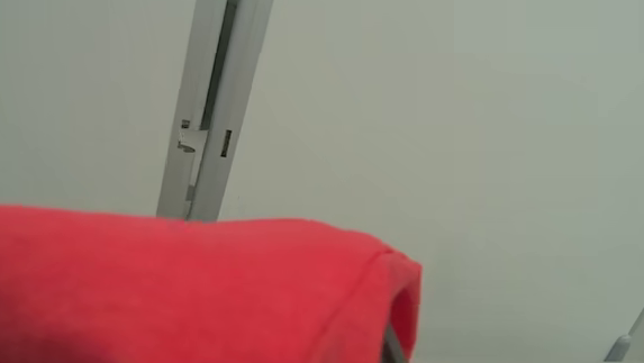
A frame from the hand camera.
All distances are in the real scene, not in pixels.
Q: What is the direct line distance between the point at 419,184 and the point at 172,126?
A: Approximately 0.368 m.
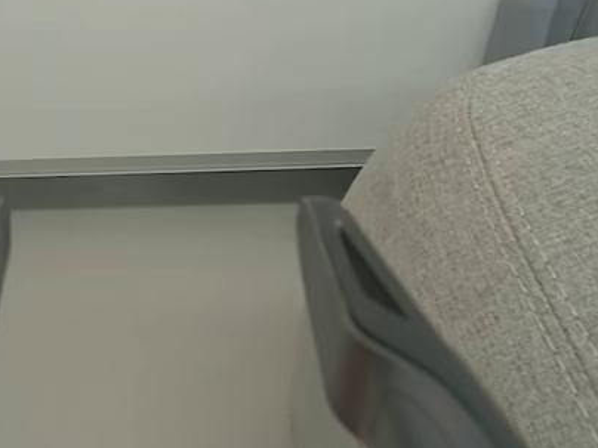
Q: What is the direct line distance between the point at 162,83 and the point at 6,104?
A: Approximately 0.128 m.
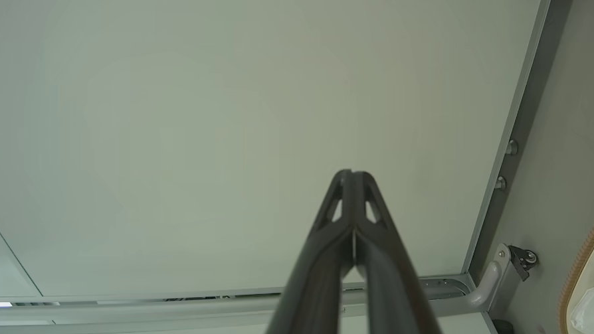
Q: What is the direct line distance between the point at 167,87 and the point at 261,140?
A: Approximately 0.198 m.
